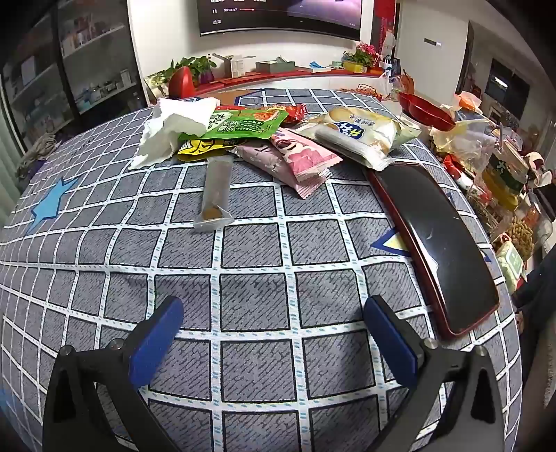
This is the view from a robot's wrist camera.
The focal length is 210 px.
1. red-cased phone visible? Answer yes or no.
Yes.
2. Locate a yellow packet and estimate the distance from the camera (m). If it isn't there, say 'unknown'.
(x=199, y=148), 0.175 m
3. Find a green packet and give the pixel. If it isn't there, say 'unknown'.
(x=243, y=126)
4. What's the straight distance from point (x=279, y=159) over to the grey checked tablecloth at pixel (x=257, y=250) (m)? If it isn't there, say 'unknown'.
Roughly 0.075 m.
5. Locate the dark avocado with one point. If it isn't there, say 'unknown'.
unknown
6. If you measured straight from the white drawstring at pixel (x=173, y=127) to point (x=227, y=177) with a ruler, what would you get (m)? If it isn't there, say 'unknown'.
unknown
